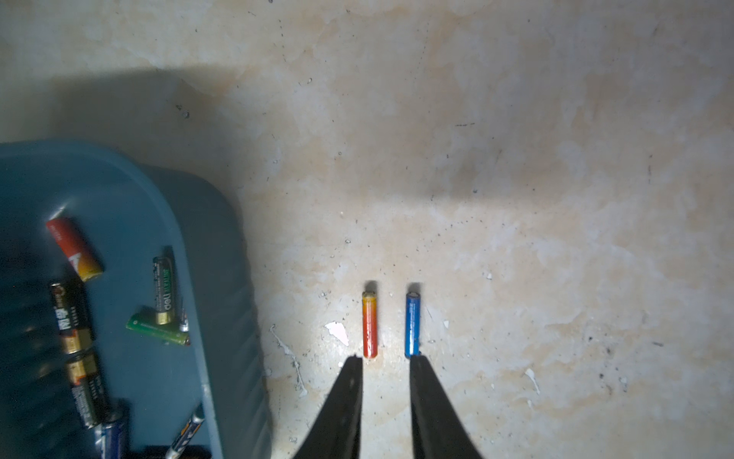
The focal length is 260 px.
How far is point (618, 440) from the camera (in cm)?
19.0
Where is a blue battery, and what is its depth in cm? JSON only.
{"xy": [411, 298], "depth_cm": 17.3}
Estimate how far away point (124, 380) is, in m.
0.191
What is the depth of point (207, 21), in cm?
16.6
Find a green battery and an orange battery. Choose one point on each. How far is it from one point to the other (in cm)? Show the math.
Green battery: at (161, 262), depth ≈ 17.3 cm
Orange battery: at (368, 297), depth ≈ 17.3 cm
Gap in the image plane ≈ 14.1 cm
Depth gap = 17.3 - 17.3 = 0.0 cm
Total distance = sqrt(gap in the image plane^2 + depth gap^2) = sqrt(14.1^2 + 0.0^2) = 14.1 cm
